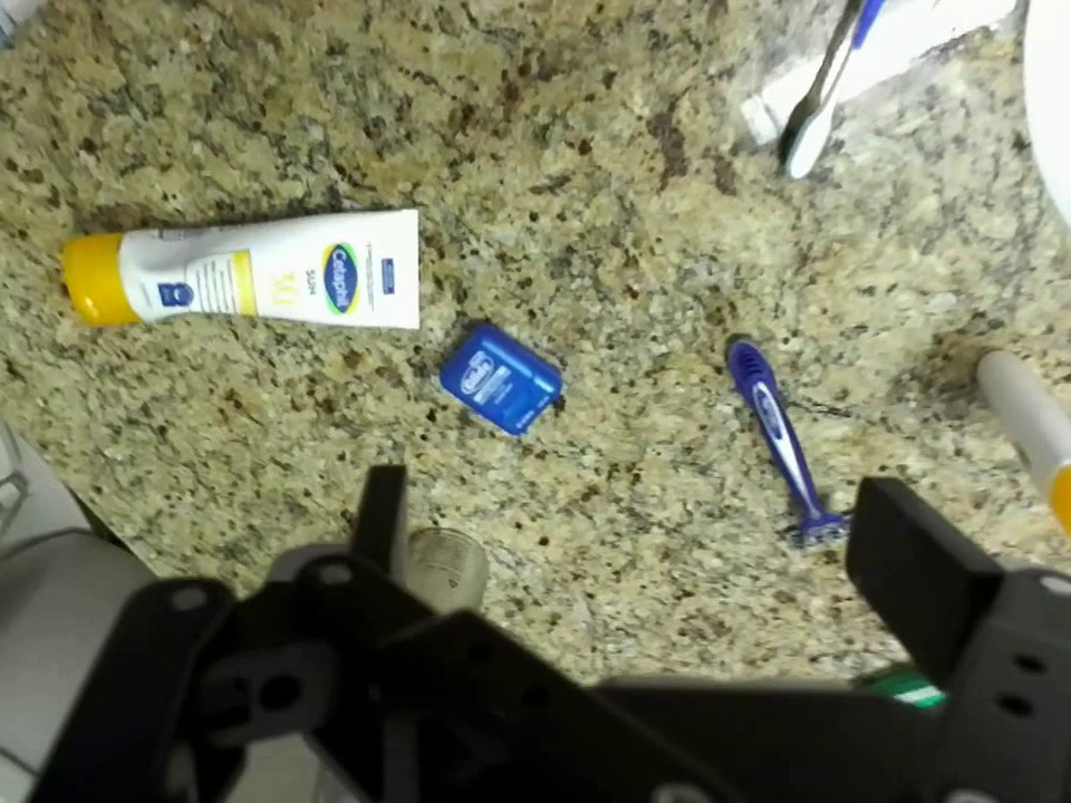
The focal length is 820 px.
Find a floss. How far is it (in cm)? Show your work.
Pixel: (500, 380)
Endpoints: (457, 348), (543, 410)
Apparent span = sqrt((543 - 457)^2 + (410 - 348)^2) = 106 px
True span ≈ 5.2 cm
Depth = focal length * true span / apparent span = 820 * 5.2 / 106 = 40.2 cm
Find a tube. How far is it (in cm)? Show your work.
Pixel: (273, 273)
Endpoints: (63, 269), (420, 269)
Apparent span = 420 - 63 = 357 px
True span ≈ 16.2 cm
Depth = focal length * true span / apparent span = 820 * 16.2 / 357 = 37.2 cm
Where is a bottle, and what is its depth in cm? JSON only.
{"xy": [1054, 445], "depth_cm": 30.2}
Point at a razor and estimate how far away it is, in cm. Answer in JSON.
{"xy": [782, 441], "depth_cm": 38.3}
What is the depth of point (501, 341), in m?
0.392
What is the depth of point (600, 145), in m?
0.348
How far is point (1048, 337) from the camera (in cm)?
35.4
